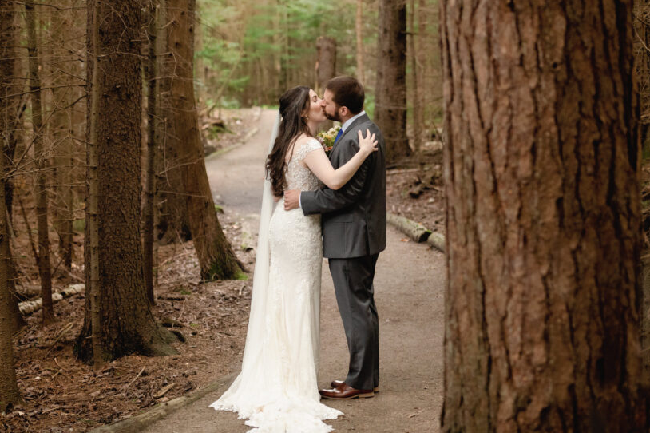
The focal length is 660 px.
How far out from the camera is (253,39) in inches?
1775

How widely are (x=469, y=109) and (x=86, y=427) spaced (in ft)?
13.2

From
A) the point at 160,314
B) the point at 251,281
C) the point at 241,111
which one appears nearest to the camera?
the point at 160,314

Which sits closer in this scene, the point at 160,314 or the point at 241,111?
the point at 160,314

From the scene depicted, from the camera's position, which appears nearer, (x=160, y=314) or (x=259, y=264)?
(x=259, y=264)

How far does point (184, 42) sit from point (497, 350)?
7.89m

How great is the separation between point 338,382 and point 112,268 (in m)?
2.54

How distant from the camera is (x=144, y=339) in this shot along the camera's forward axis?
677cm

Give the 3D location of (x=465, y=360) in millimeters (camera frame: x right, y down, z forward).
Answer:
(627, 641, 2947)

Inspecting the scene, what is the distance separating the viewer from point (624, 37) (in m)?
2.72

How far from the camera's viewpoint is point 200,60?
26928 mm

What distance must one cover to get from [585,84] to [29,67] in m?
6.11

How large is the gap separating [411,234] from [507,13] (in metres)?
10.1

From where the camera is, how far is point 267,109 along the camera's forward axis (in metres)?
43.1

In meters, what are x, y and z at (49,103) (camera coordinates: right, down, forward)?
(-4.12, -1.69, 9.89)

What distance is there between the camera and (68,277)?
10570 millimetres

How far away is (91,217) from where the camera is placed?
6.11m

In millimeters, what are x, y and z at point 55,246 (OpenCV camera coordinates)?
(-5038, 557, 12423)

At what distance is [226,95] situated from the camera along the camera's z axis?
4321 centimetres

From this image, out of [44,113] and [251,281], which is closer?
[44,113]

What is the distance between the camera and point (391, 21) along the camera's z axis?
1574cm

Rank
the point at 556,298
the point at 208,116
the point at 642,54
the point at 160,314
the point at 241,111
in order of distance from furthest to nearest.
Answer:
the point at 241,111 > the point at 208,116 > the point at 160,314 > the point at 642,54 > the point at 556,298

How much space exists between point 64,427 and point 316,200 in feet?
8.60
